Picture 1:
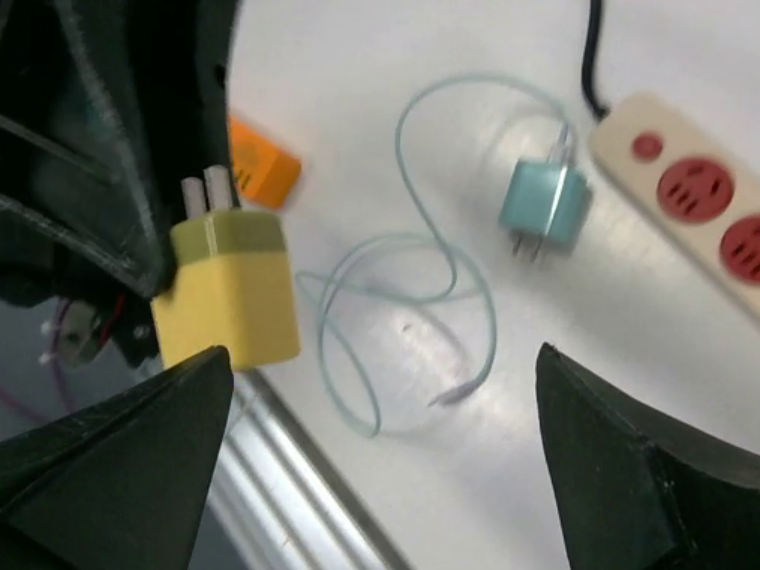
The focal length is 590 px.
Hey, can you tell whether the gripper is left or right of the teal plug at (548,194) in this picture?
Left

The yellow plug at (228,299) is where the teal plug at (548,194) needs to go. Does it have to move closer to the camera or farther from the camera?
Closer

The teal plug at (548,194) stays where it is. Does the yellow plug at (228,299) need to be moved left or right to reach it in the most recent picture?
Right

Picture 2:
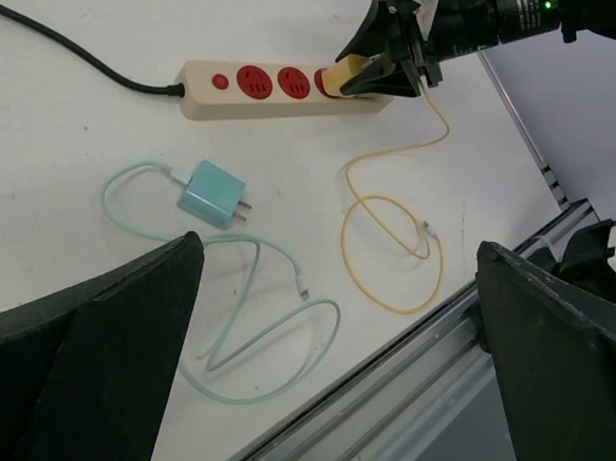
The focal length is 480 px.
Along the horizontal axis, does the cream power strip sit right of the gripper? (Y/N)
N

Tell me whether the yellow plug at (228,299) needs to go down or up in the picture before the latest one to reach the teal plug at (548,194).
Up

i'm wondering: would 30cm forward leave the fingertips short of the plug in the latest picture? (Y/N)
N

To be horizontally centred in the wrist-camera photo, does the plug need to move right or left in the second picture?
Right

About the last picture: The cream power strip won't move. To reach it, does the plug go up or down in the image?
Up

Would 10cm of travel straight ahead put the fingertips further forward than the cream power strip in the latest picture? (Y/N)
N

